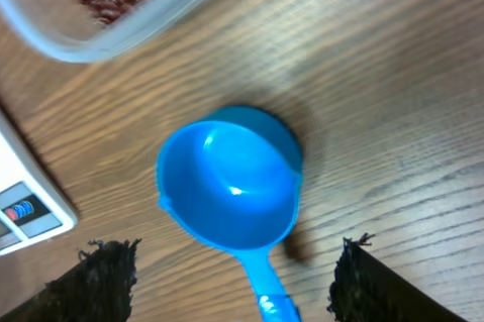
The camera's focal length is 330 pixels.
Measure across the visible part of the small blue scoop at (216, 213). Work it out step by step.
Actual size ≈ 7.9 cm
Endpoints: (169, 213), (296, 214)
Size in the image = sqrt((296 - 169)^2 + (214 - 213)^2) = 127 px
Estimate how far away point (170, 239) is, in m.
0.289
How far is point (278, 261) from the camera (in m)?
0.259
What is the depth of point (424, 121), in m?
0.187
